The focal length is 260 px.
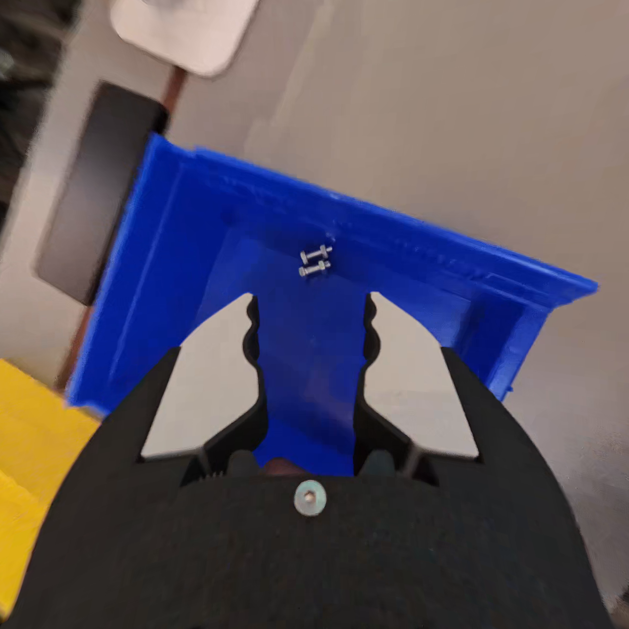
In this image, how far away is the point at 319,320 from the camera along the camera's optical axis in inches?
10.16

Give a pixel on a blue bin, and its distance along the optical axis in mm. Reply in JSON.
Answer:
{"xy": [190, 272], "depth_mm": 256}

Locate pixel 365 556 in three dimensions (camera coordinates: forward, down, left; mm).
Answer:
(42, 39, -8)

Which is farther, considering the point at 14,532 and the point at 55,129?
the point at 55,129

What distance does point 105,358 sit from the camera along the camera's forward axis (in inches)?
8.30

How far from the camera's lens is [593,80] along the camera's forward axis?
20.9 cm

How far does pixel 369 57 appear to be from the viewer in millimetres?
245

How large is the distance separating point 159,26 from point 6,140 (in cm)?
179.8

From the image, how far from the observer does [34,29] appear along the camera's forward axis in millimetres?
1289

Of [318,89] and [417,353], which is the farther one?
[318,89]

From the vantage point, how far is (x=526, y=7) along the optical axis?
0.217 meters

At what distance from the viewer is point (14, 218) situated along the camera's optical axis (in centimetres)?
34.5

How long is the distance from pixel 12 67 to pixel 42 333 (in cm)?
198.4

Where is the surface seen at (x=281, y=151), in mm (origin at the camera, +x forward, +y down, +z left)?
(267, -165, 33)

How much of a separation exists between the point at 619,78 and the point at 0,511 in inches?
26.83

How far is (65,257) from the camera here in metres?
0.328

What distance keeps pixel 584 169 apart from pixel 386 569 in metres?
0.310

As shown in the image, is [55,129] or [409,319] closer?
[409,319]
